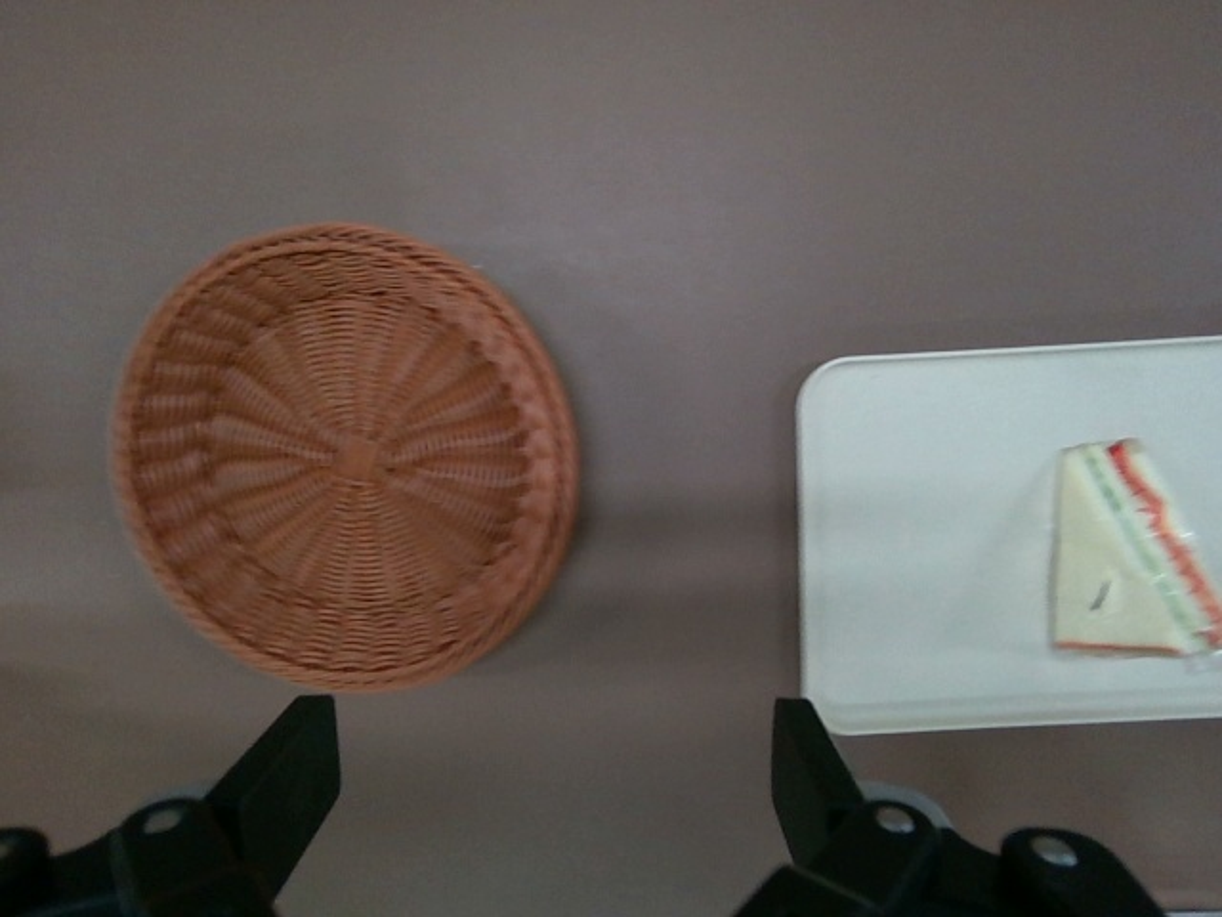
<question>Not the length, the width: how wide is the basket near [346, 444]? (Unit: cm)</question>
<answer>The basket near [346, 444]: about 28.9 centimetres.</answer>
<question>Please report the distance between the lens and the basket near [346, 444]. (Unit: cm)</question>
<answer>It's roughly 49.8 centimetres from the lens.</answer>
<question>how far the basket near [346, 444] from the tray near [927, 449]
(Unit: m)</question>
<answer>About 0.392 metres.</answer>
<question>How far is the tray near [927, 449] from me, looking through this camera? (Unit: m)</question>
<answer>That's 0.500 metres.</answer>
